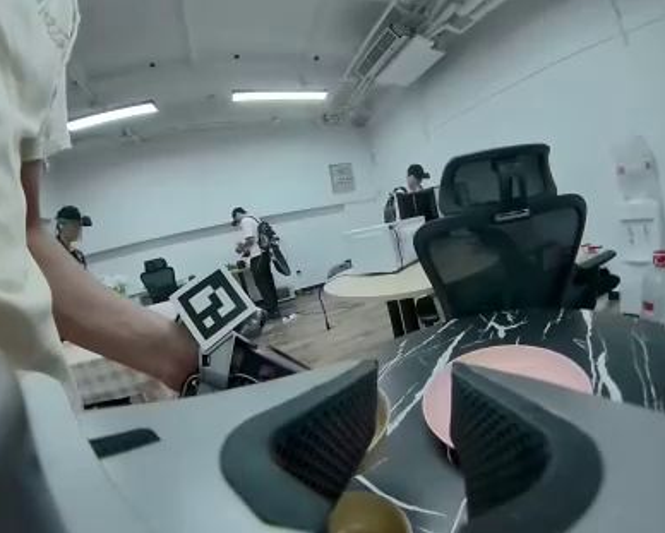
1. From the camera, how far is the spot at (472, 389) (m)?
Around 0.080 meters.
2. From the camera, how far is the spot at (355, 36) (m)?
Around 2.644 meters.
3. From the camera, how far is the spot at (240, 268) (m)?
Around 4.273 meters.
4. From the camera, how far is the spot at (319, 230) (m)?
Around 4.773 meters.
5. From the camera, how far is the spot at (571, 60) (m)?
Around 1.098 meters.
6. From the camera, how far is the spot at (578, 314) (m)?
Around 0.430 meters.
